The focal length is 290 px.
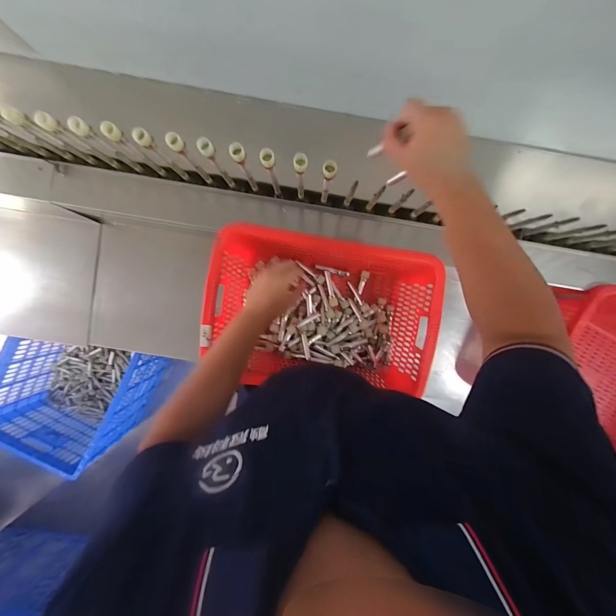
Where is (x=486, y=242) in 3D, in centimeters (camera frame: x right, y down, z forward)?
(24.6, -9.0, 39.5)

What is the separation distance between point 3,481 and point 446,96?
2957mm

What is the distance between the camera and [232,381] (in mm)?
467

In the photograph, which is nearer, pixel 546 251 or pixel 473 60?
pixel 546 251

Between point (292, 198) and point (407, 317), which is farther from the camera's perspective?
point (407, 317)

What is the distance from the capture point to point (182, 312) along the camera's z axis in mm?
995

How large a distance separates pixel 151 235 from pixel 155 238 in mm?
16

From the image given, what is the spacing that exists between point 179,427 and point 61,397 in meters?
1.316

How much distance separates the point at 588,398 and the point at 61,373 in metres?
1.744

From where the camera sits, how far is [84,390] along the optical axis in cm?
131.1

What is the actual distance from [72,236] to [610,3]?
2.013 meters

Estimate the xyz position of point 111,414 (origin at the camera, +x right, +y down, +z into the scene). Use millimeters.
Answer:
(-769, 417, 1123)

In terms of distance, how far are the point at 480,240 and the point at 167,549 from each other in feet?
1.559

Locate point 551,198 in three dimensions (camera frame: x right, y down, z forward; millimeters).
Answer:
(582, -264, 688)

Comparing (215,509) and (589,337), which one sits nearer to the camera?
(215,509)

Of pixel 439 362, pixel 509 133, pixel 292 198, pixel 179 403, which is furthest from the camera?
pixel 509 133

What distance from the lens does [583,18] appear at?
3.684ft

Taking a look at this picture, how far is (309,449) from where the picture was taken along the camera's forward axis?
0.256m

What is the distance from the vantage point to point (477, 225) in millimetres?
395

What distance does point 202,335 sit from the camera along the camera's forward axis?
640mm

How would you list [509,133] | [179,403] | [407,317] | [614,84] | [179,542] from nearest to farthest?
1. [179,542]
2. [179,403]
3. [407,317]
4. [614,84]
5. [509,133]

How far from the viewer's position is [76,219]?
779 mm

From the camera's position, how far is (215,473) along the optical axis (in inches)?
9.94
